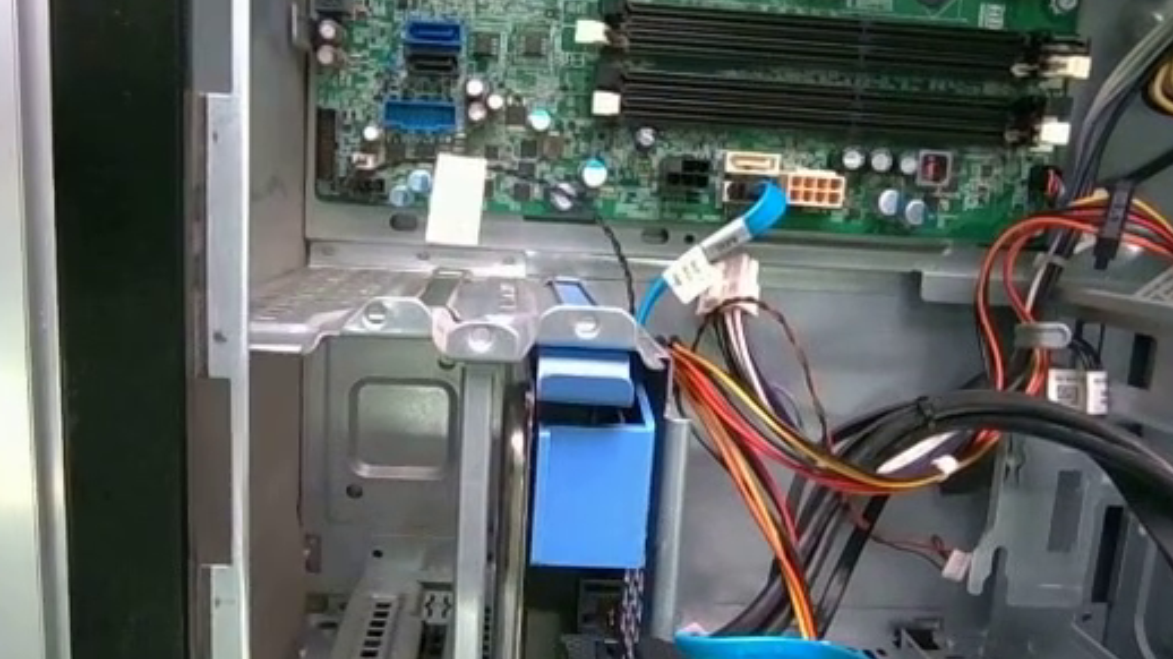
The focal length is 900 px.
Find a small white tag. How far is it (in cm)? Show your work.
Pixel: (456, 198)
Endpoints: (452, 243), (460, 157)
Size in pixels = sqrt((460 - 452)^2 + (243 - 157)^2) = 86 px
True size: about 2.3 cm
Depth = focal length * true size / size in pixels = 900 * 2.3 / 86 = 24.1 cm
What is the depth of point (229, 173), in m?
0.139
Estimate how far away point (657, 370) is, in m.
0.170
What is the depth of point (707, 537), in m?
0.328
